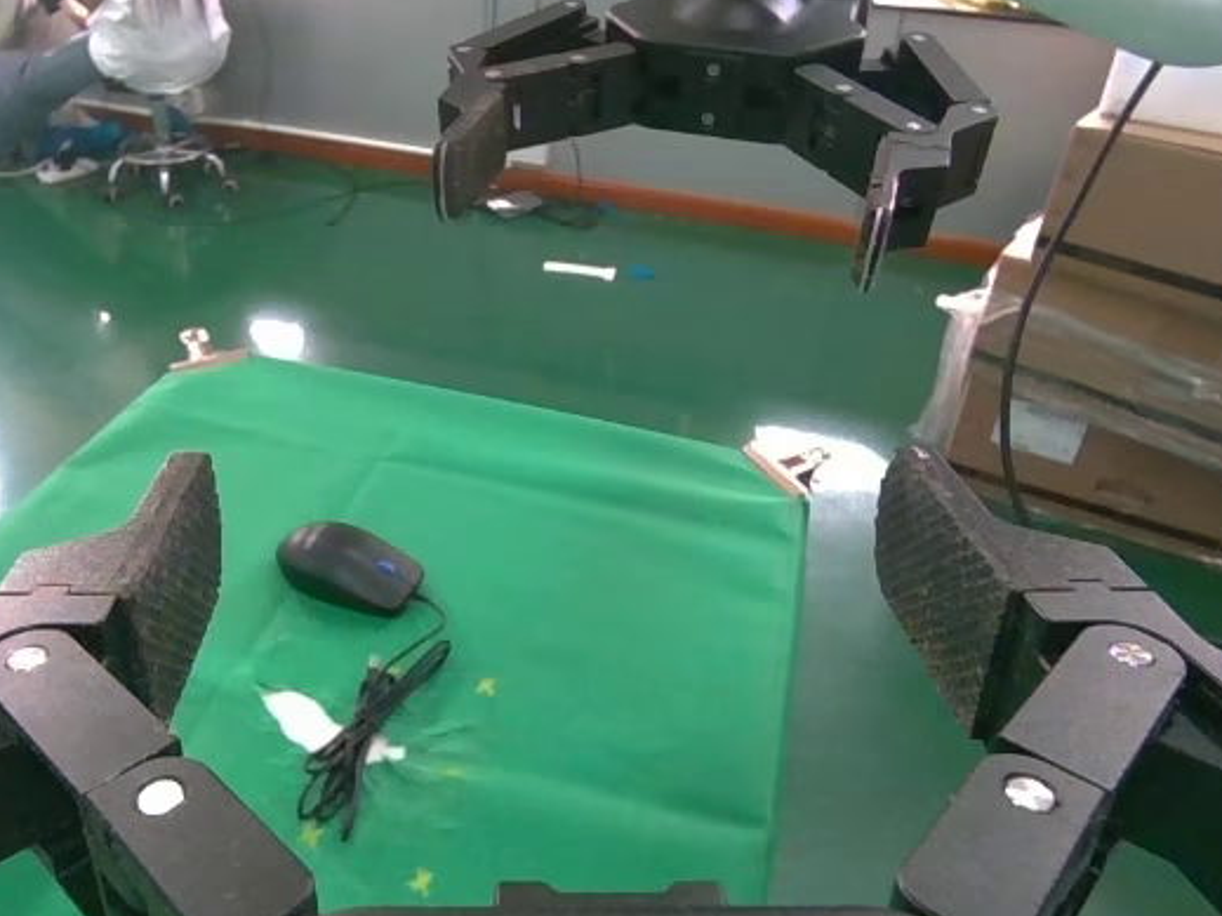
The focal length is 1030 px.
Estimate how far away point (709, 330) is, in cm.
255.9
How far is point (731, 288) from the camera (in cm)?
275.8
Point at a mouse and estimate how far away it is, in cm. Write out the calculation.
Pixel: (352, 568)
Edge pixels: (281, 544), (420, 590)
Span in the image = √((420 - 281)² + (590 - 544)²) = 146 px
Actual span ≈ 9.9 cm
Depth = focal length · actual span / span in the image = 1030 · 9.9 / 146 = 69.8 cm
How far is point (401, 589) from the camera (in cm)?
68.3
